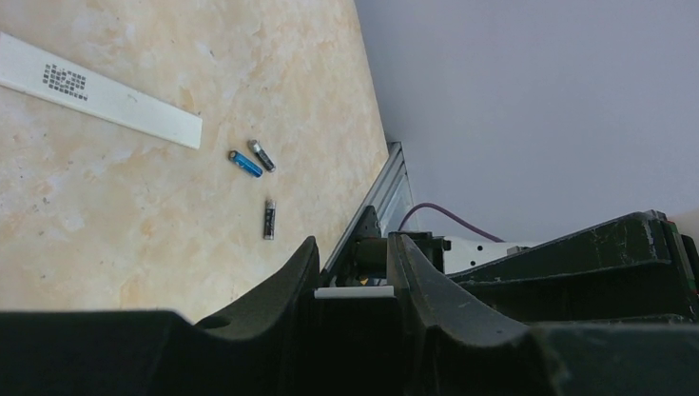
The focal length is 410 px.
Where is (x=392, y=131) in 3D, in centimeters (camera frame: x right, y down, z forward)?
(8.9, -13.8, 85.3)

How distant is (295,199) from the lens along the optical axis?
0.501 m

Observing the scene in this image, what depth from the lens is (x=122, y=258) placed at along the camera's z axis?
0.968ft

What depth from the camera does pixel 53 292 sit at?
0.254 m

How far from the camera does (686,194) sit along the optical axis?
710 mm

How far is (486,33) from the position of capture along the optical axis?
0.686 metres

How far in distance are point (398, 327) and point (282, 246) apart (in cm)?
39.0

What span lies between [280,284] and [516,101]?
734 mm

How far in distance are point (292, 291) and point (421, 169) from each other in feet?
2.653

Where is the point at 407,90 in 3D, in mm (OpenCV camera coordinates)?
(113, -208, 791)

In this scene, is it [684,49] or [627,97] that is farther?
[627,97]

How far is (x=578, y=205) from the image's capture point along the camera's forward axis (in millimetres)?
795

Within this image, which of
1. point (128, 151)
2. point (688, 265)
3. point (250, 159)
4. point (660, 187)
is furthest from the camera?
point (660, 187)

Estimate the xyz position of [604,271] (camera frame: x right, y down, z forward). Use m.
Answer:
(0.104, 0.030, 0.164)

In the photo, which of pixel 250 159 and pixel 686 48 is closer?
pixel 250 159

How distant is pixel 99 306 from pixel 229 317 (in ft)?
0.832

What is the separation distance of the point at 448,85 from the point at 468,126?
0.090m

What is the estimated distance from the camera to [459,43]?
27.97 inches

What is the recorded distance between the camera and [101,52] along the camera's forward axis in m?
0.282

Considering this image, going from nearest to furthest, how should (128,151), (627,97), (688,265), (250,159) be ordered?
(688,265), (128,151), (250,159), (627,97)

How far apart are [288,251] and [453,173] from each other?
483 millimetres

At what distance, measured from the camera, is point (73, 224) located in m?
0.265
